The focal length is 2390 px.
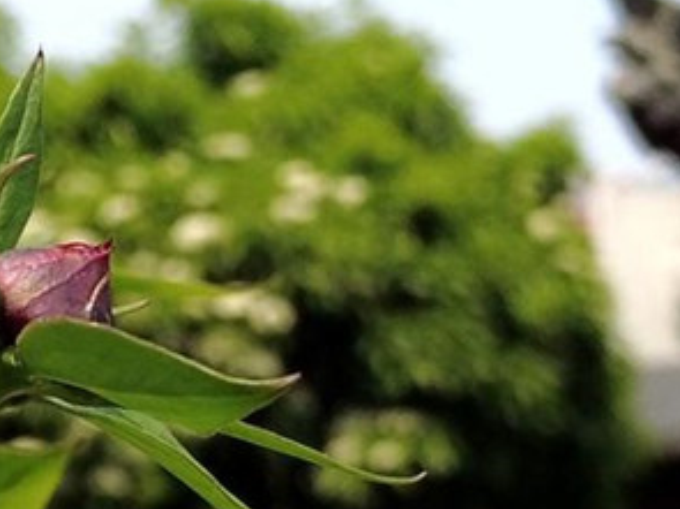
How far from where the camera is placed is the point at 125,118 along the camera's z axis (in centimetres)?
659

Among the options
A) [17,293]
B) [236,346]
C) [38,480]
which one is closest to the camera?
[17,293]

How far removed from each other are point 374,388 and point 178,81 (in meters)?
1.10

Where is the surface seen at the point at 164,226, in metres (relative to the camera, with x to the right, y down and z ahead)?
(-0.45, -0.07, 6.14)

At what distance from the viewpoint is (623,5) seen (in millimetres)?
5031

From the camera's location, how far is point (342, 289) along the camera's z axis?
6209mm

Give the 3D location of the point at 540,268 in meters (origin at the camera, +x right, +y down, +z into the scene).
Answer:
(0.54, 0.04, 6.48)

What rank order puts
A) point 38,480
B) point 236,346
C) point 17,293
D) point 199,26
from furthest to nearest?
point 199,26 → point 236,346 → point 38,480 → point 17,293

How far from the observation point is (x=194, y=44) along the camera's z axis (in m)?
7.02

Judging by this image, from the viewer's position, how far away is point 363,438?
6.05 meters

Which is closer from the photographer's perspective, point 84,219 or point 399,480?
point 399,480

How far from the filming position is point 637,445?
6.88 m

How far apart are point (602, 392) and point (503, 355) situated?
390 mm

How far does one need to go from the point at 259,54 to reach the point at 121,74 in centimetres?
62

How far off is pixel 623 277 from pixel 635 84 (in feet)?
83.2

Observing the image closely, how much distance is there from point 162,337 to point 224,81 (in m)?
1.39

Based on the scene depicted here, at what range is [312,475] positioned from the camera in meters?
6.22

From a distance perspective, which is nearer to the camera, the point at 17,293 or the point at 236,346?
the point at 17,293

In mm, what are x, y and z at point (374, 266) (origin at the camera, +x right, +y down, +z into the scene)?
(89, 30, 6224)

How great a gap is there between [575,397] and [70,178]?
1508 mm

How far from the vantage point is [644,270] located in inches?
1225

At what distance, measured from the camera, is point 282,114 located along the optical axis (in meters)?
6.60

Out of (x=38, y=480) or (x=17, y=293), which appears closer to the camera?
(x=17, y=293)
